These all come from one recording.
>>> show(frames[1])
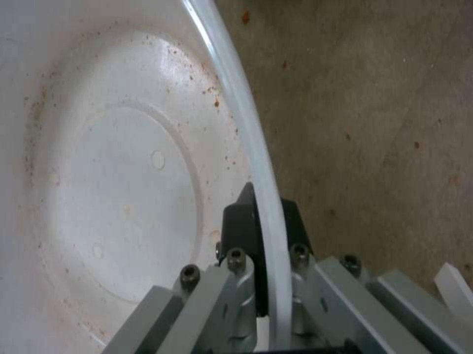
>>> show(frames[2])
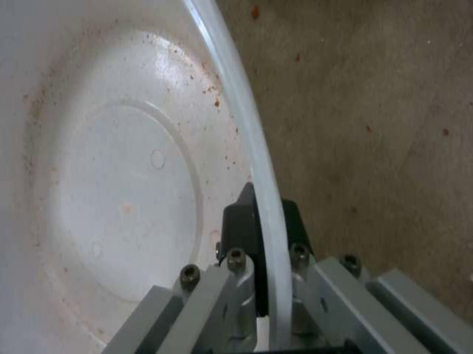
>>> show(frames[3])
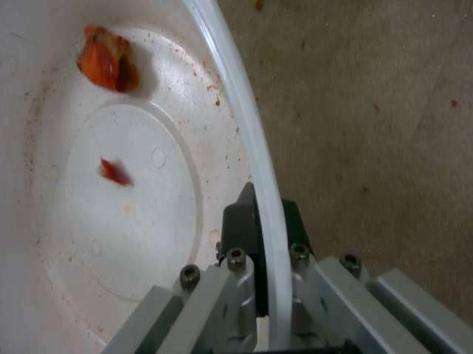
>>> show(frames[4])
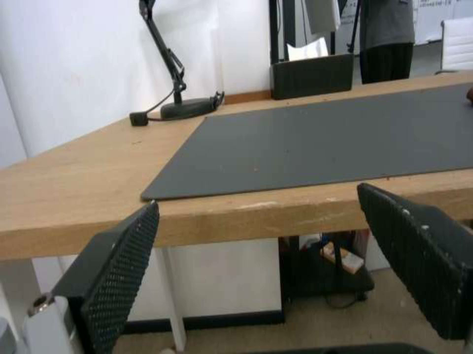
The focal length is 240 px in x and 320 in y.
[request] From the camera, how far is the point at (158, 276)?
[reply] 97.5 cm.
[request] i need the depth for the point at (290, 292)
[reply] 106.8 cm.
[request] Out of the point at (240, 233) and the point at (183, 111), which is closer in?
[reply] The point at (240, 233).
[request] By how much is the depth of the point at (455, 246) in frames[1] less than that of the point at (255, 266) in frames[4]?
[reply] 37.7 cm.
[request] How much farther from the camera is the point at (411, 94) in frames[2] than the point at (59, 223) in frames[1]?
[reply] 37.5 cm.
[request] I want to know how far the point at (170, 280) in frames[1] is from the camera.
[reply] 18.9 cm.
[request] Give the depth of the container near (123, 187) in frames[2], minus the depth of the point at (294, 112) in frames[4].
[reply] -35.8 cm.
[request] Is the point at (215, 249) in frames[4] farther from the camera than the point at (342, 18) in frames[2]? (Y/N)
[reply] Y.
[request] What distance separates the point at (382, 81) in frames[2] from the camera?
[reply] 58.4 cm.
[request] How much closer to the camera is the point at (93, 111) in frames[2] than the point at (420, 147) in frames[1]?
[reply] 42.7 cm.
